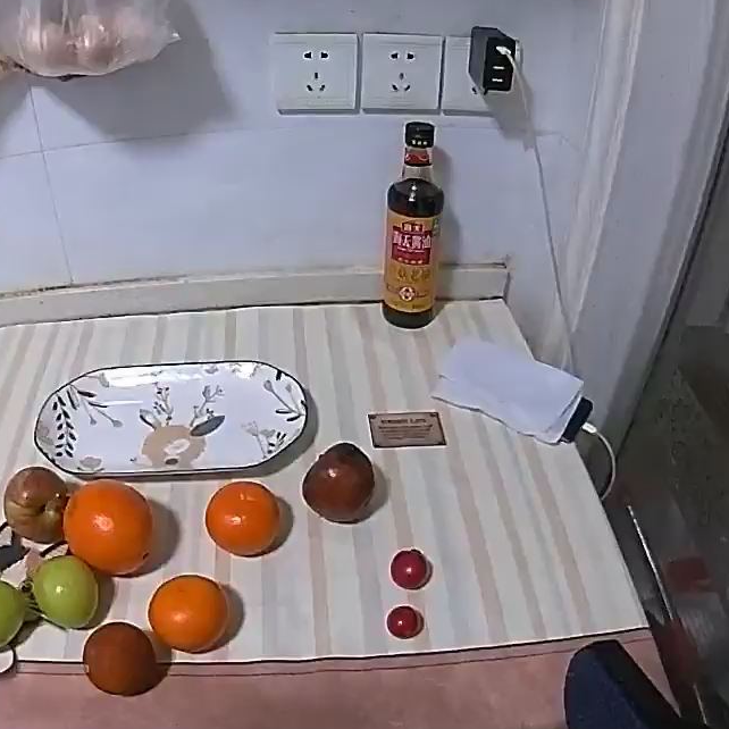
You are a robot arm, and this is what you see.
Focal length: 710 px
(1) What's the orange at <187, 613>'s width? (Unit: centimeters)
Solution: Roughly 6.3 cm.
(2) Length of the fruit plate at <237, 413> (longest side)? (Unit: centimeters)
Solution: It measures roughly 28.0 cm.
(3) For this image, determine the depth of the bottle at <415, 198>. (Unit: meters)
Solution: Roughly 0.718 m.
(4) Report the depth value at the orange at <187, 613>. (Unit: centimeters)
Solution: Approximately 52.2 cm.
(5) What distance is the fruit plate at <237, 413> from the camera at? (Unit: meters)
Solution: Maybe 0.725 m.
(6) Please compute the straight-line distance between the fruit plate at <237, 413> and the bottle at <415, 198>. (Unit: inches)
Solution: My estimate is 11.9 in.
